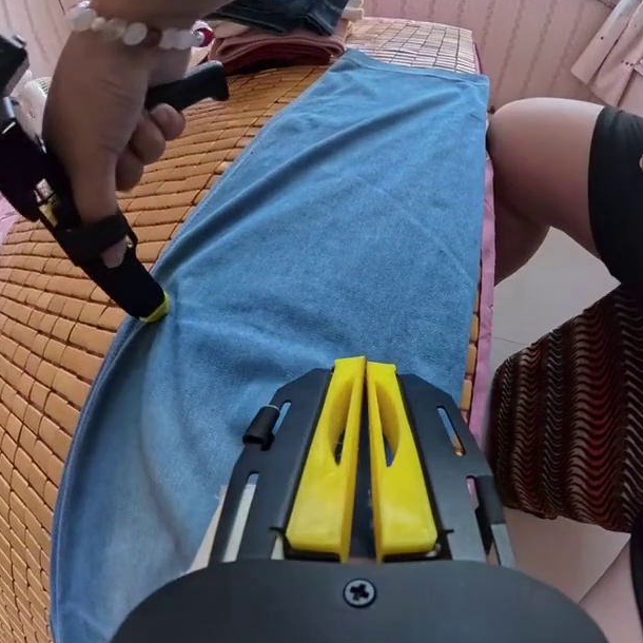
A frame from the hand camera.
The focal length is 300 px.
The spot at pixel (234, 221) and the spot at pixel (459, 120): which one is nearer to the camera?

The spot at pixel (234, 221), it seems.

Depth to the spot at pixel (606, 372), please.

0.265 metres.

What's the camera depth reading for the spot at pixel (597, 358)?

About 0.290 metres from the camera.

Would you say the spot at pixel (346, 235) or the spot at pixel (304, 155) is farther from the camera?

My answer is the spot at pixel (304, 155).

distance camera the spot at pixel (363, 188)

0.265 metres.

